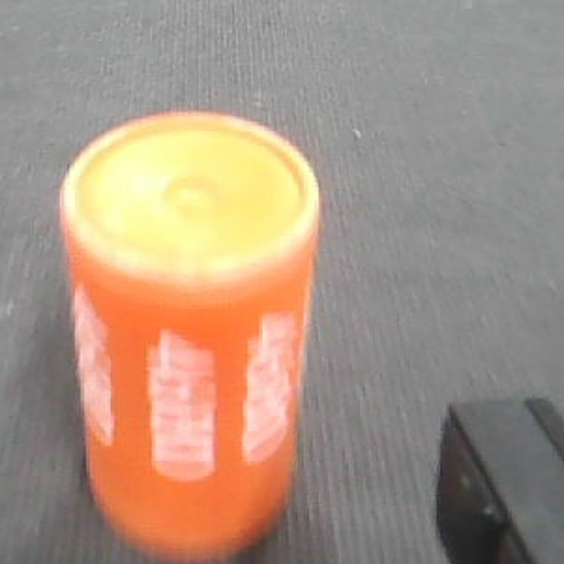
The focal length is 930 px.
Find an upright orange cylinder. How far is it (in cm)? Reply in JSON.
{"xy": [188, 330], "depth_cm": 14.7}
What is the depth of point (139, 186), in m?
0.16
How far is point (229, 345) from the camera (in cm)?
15.0
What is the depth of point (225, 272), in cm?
14.3
